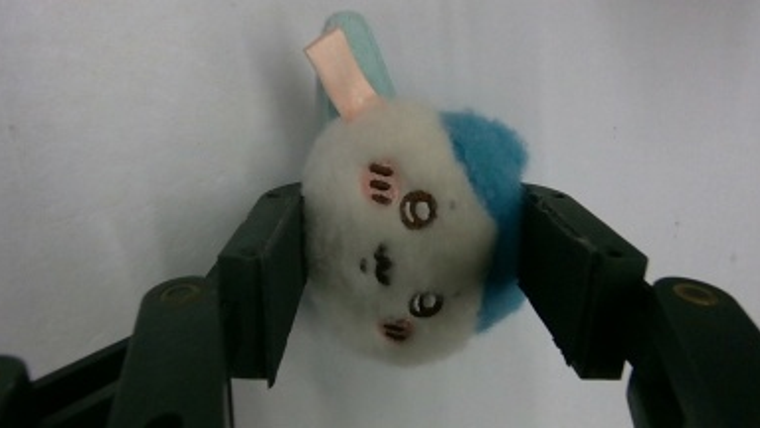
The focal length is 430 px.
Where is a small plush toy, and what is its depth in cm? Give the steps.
Position in the image: (412, 173)
Edge pixels: (303, 186), (521, 192)
Span in the image = √((521 - 303)² + (192 - 186)²) = 218 px
Real span ≈ 4.2 cm
Distance = focal length · real span / span in the image = 430 · 4.2 / 218 = 8.3 cm
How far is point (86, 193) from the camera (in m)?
0.094
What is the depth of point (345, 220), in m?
0.078
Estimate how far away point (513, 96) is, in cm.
13.7
